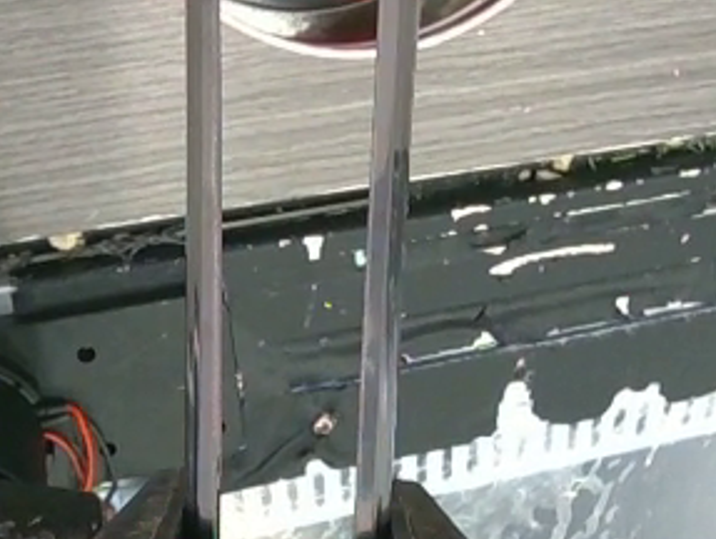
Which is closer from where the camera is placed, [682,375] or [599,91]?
[599,91]

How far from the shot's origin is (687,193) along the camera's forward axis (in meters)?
0.38

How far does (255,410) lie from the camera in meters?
0.36

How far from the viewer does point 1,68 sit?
28.7 cm

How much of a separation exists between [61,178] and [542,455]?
0.23 m

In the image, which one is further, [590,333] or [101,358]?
[590,333]

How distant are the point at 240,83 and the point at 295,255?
0.206 ft

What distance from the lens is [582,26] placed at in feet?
1.11

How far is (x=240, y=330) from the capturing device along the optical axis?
0.35 meters

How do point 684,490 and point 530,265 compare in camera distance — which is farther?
point 684,490

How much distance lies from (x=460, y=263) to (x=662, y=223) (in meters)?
0.08

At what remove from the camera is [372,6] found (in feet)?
0.94

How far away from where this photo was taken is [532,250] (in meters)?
0.37

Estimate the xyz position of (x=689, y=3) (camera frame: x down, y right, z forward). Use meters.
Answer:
(-0.088, 0.111, 0.347)

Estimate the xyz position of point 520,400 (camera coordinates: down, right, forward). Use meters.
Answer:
(0.053, 0.065, 0.397)

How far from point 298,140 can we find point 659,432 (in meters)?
0.21

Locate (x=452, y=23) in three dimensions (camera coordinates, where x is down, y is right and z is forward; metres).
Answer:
(-0.061, 0.023, 0.258)

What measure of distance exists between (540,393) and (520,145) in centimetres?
10.5

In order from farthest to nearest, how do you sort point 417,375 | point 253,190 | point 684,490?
point 684,490
point 417,375
point 253,190

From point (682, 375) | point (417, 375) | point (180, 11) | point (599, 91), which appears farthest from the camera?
point (682, 375)

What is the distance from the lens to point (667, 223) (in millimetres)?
383

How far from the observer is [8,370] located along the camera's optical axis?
0.32 m
